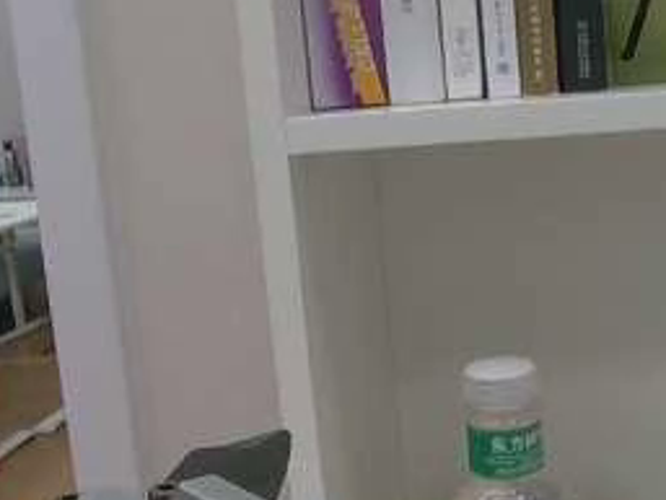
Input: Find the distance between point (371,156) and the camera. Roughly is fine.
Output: It's 73cm away.
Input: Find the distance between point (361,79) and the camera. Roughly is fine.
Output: It's 56cm away.
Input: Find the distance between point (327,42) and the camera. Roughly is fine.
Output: It's 56cm away.
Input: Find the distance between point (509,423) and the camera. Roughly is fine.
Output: It's 53cm away.
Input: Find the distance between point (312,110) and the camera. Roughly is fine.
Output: It's 57cm away.
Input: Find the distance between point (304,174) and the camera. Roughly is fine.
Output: It's 55cm away.
